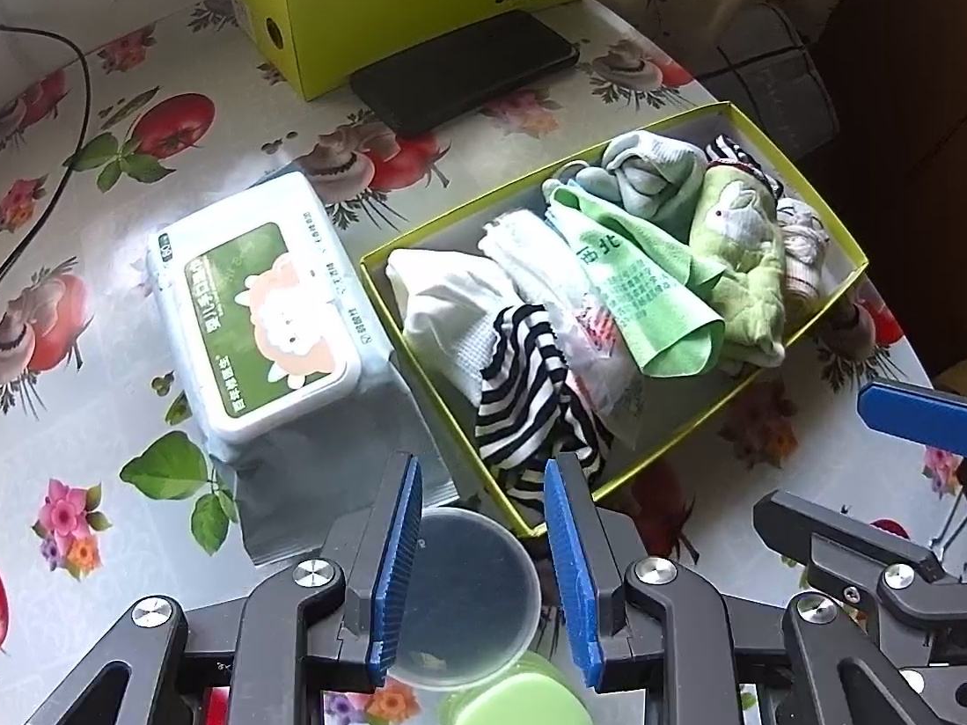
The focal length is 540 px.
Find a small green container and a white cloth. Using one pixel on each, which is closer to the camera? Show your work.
Small green container: at (523, 723), depth ≈ 15.9 cm
White cloth: at (438, 304), depth ≈ 22.8 cm
Compare the depths: 15.9 < 22.8
Closer to the camera: small green container
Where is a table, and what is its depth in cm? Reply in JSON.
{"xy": [69, 375], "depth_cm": 25.2}
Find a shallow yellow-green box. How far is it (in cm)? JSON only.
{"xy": [670, 419], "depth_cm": 25.7}
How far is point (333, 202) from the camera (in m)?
0.310
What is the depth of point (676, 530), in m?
0.250
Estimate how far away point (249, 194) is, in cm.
24.1
